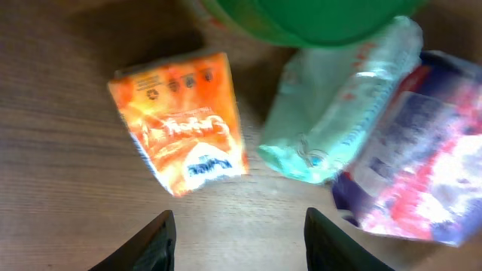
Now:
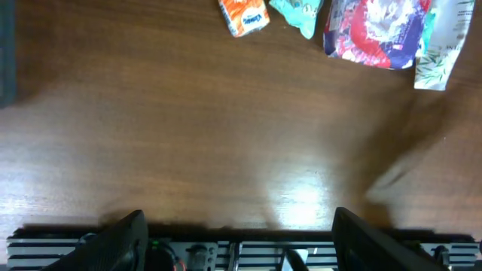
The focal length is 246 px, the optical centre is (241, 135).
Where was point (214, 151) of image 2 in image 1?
out of view
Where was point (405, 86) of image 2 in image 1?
hidden
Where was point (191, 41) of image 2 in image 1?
[56, 187]
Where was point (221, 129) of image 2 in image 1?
out of view
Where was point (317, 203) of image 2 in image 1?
out of view
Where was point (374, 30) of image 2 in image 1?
[431, 205]
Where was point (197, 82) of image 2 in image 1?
[75, 256]
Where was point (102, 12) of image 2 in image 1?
out of view
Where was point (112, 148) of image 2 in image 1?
out of view
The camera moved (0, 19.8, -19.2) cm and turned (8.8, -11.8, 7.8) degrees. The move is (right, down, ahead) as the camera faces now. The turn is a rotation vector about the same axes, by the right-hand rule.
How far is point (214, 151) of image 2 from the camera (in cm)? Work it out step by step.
Match in image 1: out of view, so can't triangulate
Depth by eye ≈ 38.9 cm
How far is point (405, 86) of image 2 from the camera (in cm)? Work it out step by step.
Match in image 1: hidden, so can't triangulate
Depth by eye ≈ 43.2 cm
